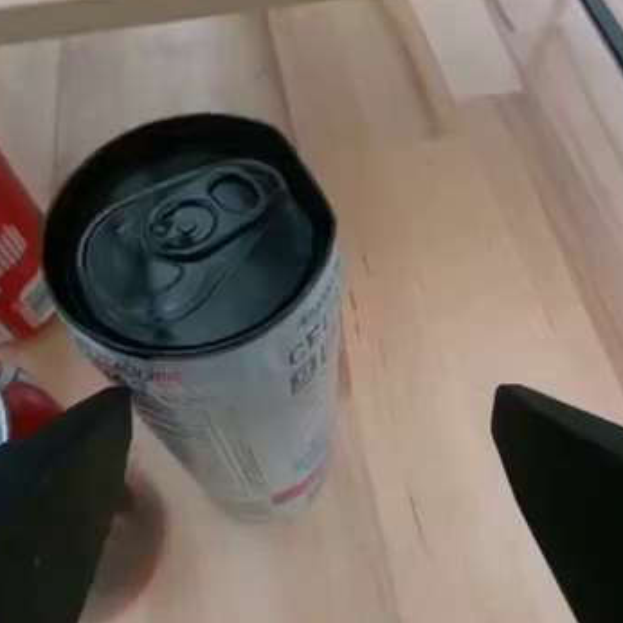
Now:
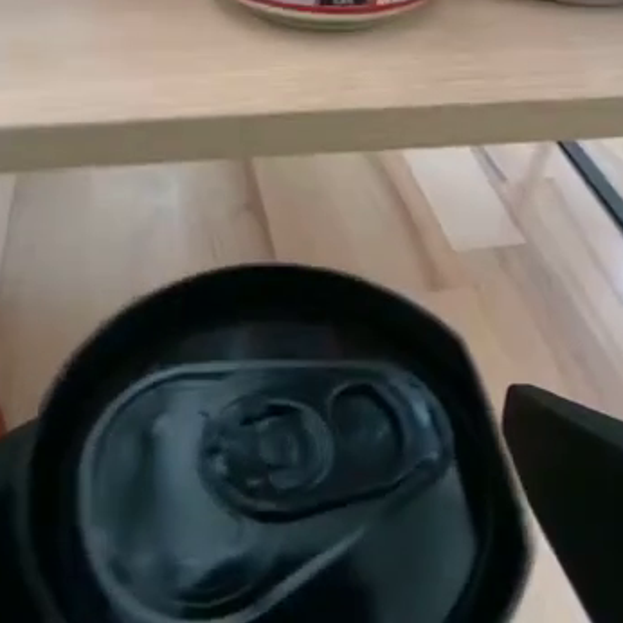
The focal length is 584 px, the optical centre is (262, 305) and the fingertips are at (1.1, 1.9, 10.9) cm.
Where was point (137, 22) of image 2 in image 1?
out of view
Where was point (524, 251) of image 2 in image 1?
[523, 98]
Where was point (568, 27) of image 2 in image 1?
out of view
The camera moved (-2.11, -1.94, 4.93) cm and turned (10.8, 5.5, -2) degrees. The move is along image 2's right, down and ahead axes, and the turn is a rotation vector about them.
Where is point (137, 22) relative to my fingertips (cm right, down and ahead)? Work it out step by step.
Same point in image 1: out of view, so can't triangulate
Depth by eye ~ 15.1 cm
Right of the camera = (x - centre x) * depth / focal length = (137 - 262) * 15.1 / 584 = -3.2 cm
Down from the camera = (y - centre y) * depth / focal length = (22 - 305) * 15.1 / 584 = -7.3 cm
Offset = (right, down, depth) - fingertips = (-3.2, -7.3, 15.1) - (1.1, 1.9, 10.9) = (-4.3, -9.2, 4.2) cm
Would closing now pinch that exact spot? no
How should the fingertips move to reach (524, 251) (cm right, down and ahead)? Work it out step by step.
Same point in image 1: (523, 98)
Lens distortion: small
With the camera's turn undone = (523, 98) rotated by (-10.8, -5.5, 2) degrees = (453, 228)
Shift in x = 453 - 524 = -71 px
Pixels from centre = 453 - 262 = 191 px
Depth = (focal length * move right - pixels from centre * move ahead) / shift = (584 * (-2.11) - 191 * 4.93) / (-71) = (-1232.24 - 941.63) / (-71) = -2173.87 / (-71) = 30.6 cm
Right of the camera = (x - centre x) * depth / focal length = (524 - 262) * 30.6 / 584 = 13.7 cm
Down from the camera = (y - centre y) * depth / focal length = (251 - 305) * 30.6 / 584 = -2.8 cm
Offset = (right, down, depth) - fingertips = (13.7, -2.8, 30.6) - (1.1, 1.9, 10.9) = (12.6, -4.7, 19.7) cm
Would closing now pinch that exact spot? no
